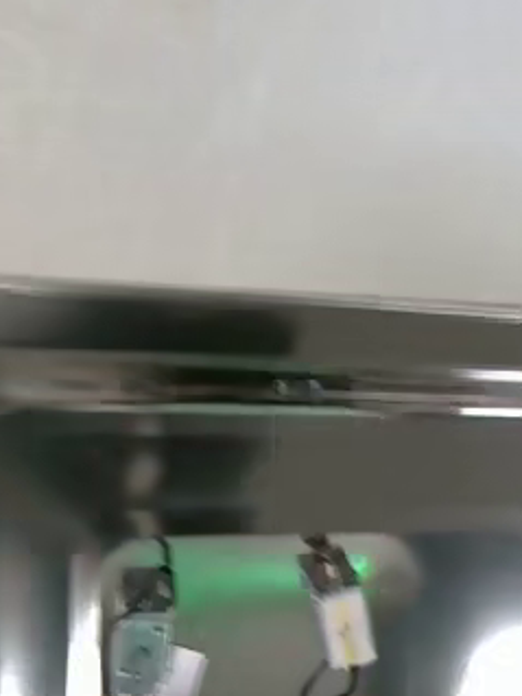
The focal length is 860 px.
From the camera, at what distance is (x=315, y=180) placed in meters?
0.175

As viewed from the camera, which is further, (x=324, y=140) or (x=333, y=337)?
(x=324, y=140)

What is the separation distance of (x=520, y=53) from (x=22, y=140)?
0.099m

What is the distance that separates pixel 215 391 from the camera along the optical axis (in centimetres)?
17.8

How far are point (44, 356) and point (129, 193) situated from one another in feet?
0.136

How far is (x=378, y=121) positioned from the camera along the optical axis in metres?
0.174

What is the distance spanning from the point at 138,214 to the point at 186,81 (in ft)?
0.086

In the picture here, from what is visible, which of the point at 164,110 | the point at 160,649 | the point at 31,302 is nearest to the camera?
the point at 31,302

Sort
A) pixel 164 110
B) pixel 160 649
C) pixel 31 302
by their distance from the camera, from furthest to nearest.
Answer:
pixel 160 649 > pixel 164 110 > pixel 31 302

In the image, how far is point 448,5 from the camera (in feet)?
0.563

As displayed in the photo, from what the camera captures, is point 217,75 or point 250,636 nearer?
point 217,75

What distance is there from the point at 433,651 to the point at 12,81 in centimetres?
15.7

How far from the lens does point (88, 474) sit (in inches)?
7.02

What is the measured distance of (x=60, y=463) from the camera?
0.177 m

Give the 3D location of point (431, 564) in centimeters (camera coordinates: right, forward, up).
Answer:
(4.1, 19.9, -5.2)

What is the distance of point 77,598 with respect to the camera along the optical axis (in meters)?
0.184

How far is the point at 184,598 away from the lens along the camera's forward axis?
7.44 inches

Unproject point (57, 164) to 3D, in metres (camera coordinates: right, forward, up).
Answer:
(-0.037, 0.166, 0.034)

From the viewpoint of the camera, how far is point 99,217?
0.169 meters

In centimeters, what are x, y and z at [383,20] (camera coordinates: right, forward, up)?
(2.4, 17.0, 6.3)

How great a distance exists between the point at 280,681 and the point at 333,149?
12.2 cm

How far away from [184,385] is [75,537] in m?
0.040

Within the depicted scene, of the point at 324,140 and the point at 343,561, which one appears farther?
the point at 343,561
